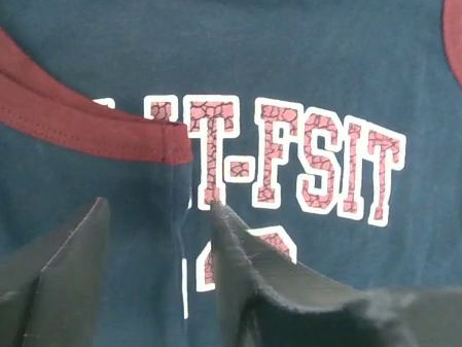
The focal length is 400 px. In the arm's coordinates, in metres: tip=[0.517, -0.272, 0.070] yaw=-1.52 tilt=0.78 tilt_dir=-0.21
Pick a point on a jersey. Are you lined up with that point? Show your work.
Jersey: pixel (167, 53)
Where the gripper would land if it went straight down: (140, 186)
Offset right in the picture ≈ 0.014 m
Offset up in the picture ≈ 0.061 m
Picture right, in the arm's axes = (cos(yaw), sin(yaw)) = (cos(-1.52), sin(-1.52)) = (0.051, -0.999)
Picture up, in the arm's axes = (-sin(yaw), cos(yaw)) = (0.999, 0.051)
Move = offset right × picture right + offset up × picture up = 0.014 × (0.051, -0.999) + 0.061 × (0.999, 0.051) = (0.062, -0.011) m
Target = tip + move = (0.517, -0.272) + (0.062, -0.011) = (0.579, -0.283) m
Length of the move = √(0.062² + (-0.011)²) = 0.063 m
Lined up (within 0.02 m)? 0.063 ≥ 0.02, so no
